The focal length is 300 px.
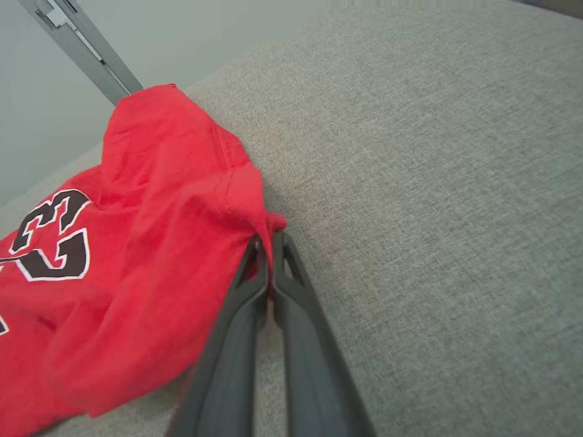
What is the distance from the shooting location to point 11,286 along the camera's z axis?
16.1 cm

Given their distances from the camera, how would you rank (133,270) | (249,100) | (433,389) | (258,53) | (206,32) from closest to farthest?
(433,389) → (133,270) → (249,100) → (258,53) → (206,32)

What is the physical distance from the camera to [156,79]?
0.571 m

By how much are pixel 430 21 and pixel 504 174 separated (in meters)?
0.169

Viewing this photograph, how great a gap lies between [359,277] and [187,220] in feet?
0.267

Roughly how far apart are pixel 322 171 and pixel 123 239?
12.8 centimetres

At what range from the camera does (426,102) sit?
7.44 inches

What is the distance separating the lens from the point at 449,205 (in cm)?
14.7

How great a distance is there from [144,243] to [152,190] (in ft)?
0.114

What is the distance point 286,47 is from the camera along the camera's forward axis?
304 mm

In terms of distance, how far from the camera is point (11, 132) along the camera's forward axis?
1.728 feet

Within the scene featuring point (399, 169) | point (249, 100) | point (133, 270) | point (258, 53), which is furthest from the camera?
point (258, 53)

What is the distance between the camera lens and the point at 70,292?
0.152 metres

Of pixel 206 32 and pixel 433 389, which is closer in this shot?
pixel 433 389

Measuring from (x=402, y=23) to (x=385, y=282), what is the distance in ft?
0.760

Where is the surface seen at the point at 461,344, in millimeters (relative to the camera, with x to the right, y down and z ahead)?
(63, 47, 117)

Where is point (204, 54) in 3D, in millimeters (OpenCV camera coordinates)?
(-172, -327, 575)

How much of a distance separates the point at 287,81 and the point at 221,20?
409mm

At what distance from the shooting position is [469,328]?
0.119m

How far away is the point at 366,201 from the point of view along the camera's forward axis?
16.0 centimetres

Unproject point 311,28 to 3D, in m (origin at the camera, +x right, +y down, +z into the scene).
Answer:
(0.021, -0.198, 0.312)

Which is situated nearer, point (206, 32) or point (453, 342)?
point (453, 342)

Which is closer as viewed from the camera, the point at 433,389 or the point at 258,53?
the point at 433,389
